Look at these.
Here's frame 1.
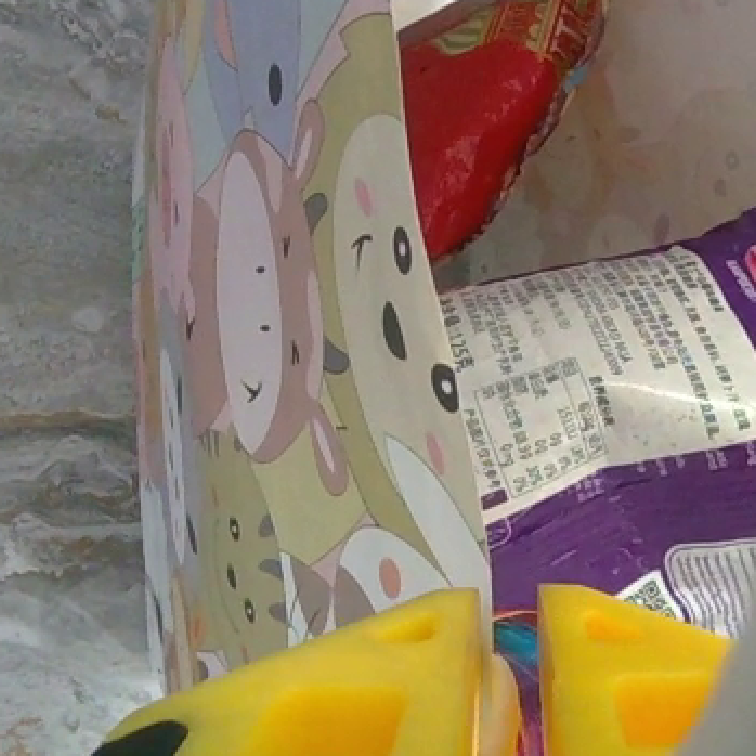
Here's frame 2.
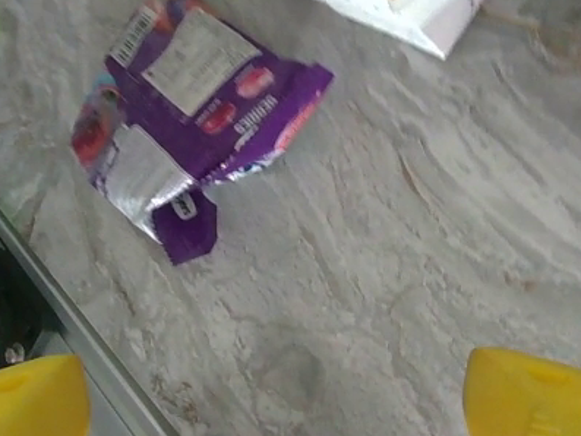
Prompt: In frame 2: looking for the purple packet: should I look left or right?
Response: Left.

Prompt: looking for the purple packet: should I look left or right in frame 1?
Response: Right.

